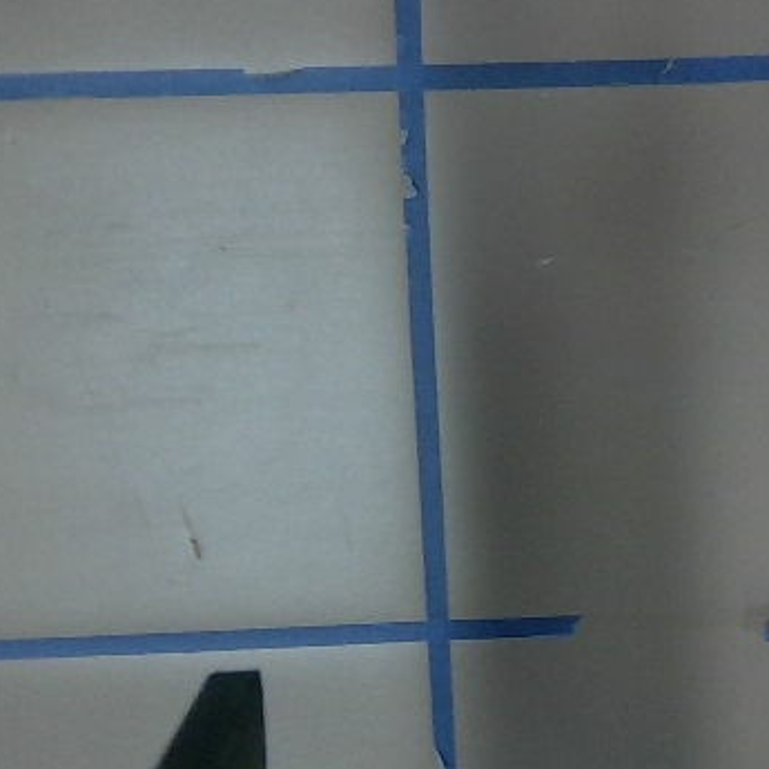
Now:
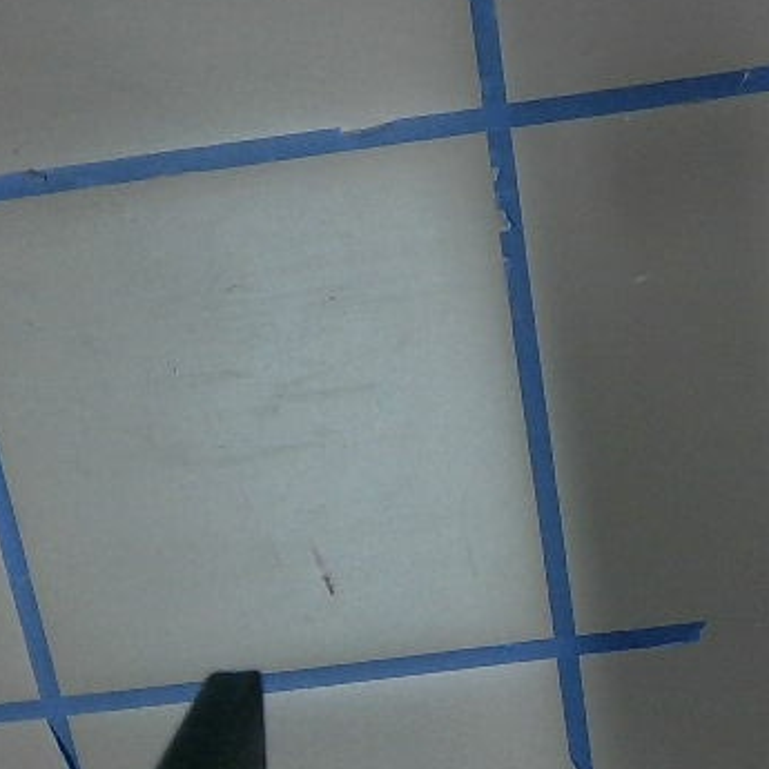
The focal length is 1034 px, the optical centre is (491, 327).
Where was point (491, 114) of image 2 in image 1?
[404, 74]
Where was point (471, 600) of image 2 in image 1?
[341, 575]
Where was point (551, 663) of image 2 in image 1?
[421, 646]
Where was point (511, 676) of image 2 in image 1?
[379, 656]
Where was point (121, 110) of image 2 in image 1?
[11, 26]
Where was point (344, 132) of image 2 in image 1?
[248, 74]
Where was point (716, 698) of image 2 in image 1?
[582, 694]
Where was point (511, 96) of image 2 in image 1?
[427, 58]
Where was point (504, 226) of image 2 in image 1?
[409, 192]
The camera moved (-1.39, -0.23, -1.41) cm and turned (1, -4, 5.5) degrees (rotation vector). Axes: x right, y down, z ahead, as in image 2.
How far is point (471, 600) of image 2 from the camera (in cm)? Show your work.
Match in image 1: (341, 575)
Lens distortion: small
Without the rotation = (341, 575) rotated by (-1, 4, -5.5) degrees = (439, 602)
Disparity in x = 439 - 471 = -32 px
Pixels from centre = 439 - 491 = -52 px
Depth = (focal length * move right - pixels from centre * move ahead) / disparity = (1034 * (-1.39) - (-52) * (-1.41)) / (-32) = (-1437.26 - 73.32) / (-32) = -1510.58 / (-32) = 47.2 cm
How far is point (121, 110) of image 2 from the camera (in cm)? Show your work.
Match in image 1: (11, 26)
Lens distortion: small
Without the rotation = (11, 26) rotated by (-1, 4, -5.5) degrees = (73, 96)
Disparity in x = 73 - 121 = -48 px
Pixels from centre = 73 - 491 = -418 px
Depth = (focal length * move right - pixels from centre * move ahead) / disparity = (1034 * (-1.39) - (-418) * (-1.41)) / (-48) = (-1437.26 - 589.38) / (-48) = -2026.64 / (-48) = 42.2 cm
